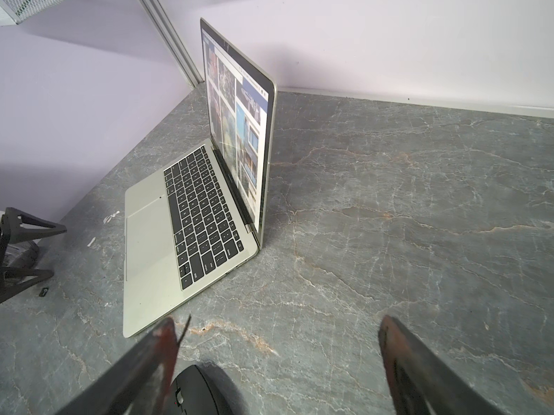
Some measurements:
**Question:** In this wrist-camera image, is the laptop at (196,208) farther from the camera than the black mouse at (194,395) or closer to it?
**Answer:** farther

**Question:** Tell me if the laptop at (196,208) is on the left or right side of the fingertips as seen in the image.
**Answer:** left

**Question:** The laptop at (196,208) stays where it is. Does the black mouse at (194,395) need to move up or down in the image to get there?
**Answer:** up

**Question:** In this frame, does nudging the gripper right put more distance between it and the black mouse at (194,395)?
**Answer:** yes

